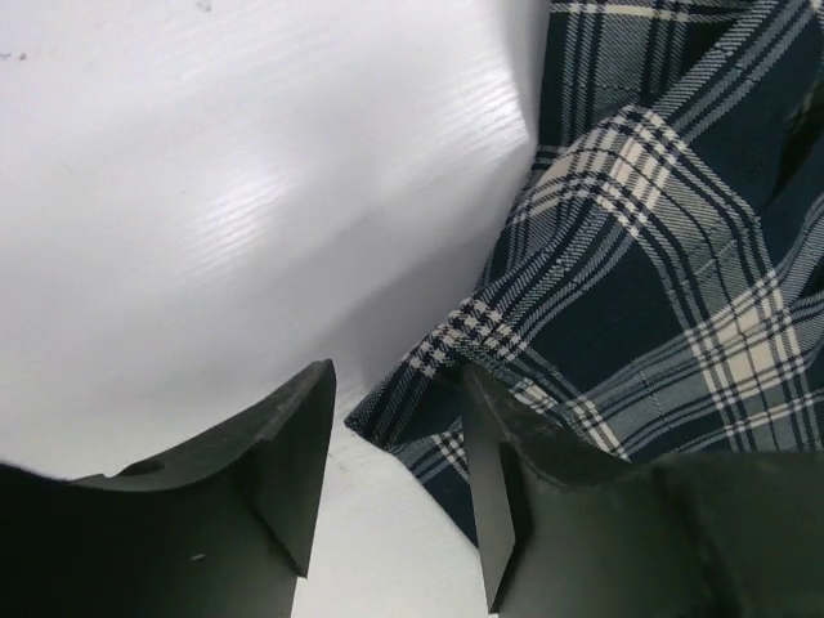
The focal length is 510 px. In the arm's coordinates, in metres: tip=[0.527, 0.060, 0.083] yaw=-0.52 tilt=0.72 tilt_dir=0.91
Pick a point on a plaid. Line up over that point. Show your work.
Plaid: at (662, 344)
Going straight down, the gripper lands at: (382, 327)
Error right in the picture ≈ 0.111 m
Error up in the picture ≈ -0.005 m
Picture right, in the arm's axes = (cos(yaw), sin(yaw)) = (cos(-0.52), sin(-0.52)) = (0.868, -0.497)
Picture up, in the arm's axes = (-sin(yaw), cos(yaw)) = (0.497, 0.868)
Move = error right · picture right + error up · picture up = 0.111 · (0.868, -0.497) + (-0.005) · (0.497, 0.868) = (0.094, -0.060) m
Goal = tip + move = (0.527, 0.060) + (0.094, -0.060) = (0.621, 0.000) m
Length of the move = √(0.094² + (-0.060)²) = 0.112 m
Lined up before the move (within 0.02 m)? 0.112 ≥ 0.02, so no
